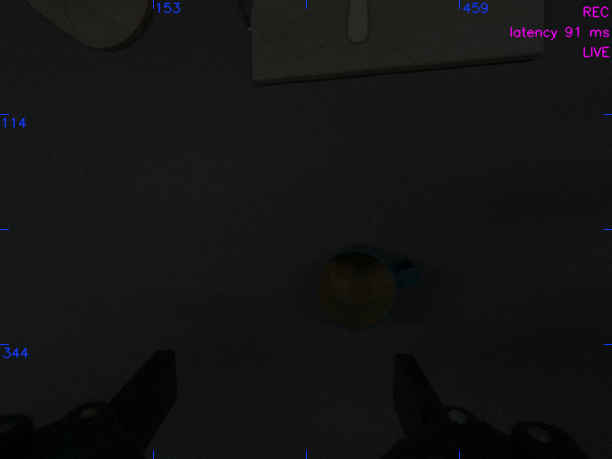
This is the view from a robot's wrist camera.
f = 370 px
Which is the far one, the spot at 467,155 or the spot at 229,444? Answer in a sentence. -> The spot at 229,444 is deeper.
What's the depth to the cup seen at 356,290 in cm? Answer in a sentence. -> That's 44.5 cm.
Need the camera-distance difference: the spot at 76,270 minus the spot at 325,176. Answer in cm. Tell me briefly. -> 7.3 cm behind.
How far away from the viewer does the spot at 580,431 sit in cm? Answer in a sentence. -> The depth is 41.9 cm.
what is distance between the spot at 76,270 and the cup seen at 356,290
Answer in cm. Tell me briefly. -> Roughly 40.5 cm.
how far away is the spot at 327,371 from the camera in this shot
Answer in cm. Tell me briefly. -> 47.2 cm from the camera.
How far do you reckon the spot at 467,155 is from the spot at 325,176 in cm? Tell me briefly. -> ~16.8 cm
